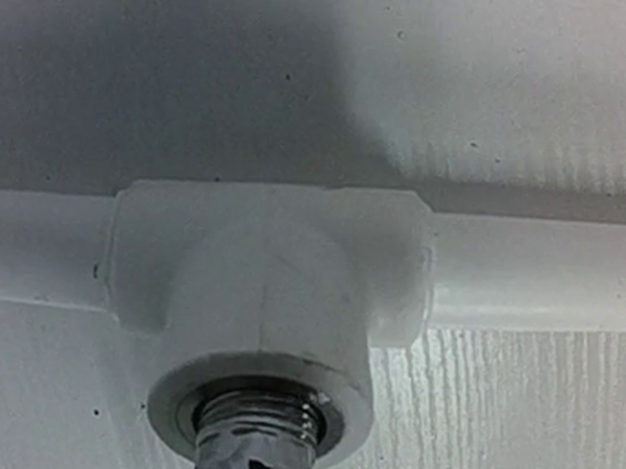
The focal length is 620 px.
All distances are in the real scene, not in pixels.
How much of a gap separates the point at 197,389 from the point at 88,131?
3.14 inches

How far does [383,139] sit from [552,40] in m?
0.049

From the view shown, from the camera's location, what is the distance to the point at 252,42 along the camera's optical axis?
13.8 cm

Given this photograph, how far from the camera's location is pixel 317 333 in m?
0.092

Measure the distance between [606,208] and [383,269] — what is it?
0.070m

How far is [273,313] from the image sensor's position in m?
0.092

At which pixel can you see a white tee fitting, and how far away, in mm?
(268, 273), 99 mm

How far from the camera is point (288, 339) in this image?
0.292 ft

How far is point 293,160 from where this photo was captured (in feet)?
0.474

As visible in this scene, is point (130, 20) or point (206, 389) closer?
point (206, 389)

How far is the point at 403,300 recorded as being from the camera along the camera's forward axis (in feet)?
0.412

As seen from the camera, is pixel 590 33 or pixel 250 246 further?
pixel 590 33

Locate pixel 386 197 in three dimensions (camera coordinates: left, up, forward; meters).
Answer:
(-0.016, 0.008, 0.135)

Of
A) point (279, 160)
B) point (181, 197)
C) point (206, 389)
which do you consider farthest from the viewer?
point (279, 160)

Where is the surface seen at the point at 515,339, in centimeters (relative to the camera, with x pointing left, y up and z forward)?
(-5.4, -2.8, 15.8)

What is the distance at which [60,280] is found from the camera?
126 mm

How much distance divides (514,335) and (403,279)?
0.051 m

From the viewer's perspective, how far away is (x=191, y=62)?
13.8 centimetres
